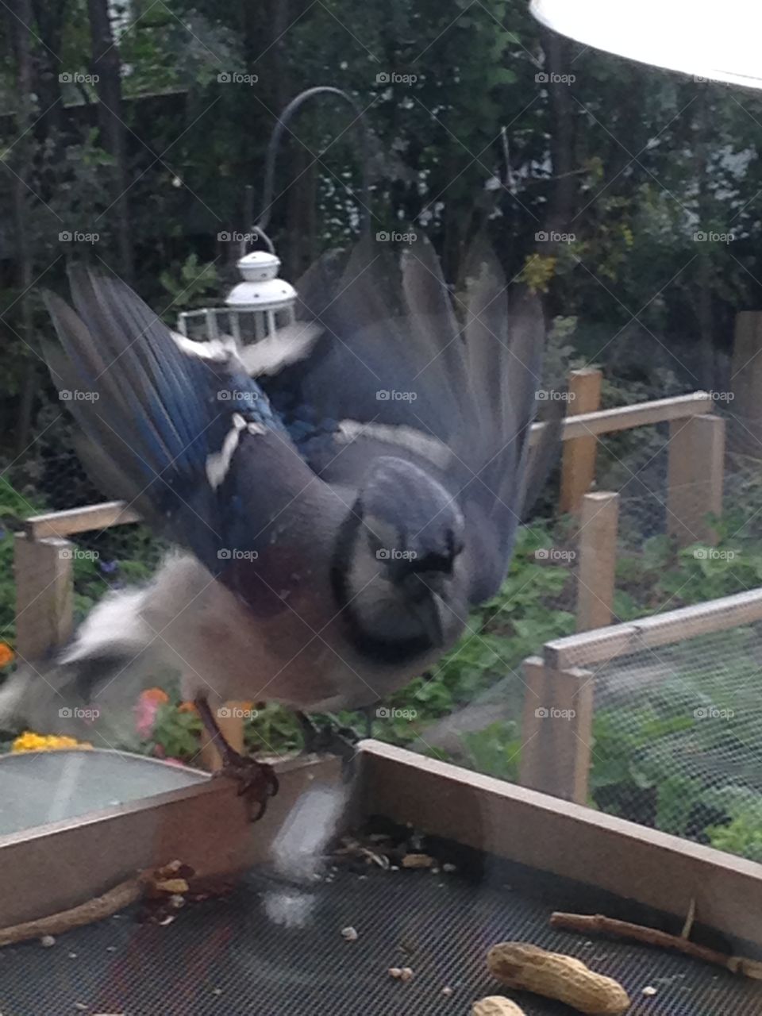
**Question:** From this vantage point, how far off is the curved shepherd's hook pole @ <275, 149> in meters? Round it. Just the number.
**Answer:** 2.5

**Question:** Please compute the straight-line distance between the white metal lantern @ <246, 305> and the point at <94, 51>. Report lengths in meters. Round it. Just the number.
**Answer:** 0.4

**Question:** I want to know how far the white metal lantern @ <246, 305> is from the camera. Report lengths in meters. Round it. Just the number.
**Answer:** 2.5

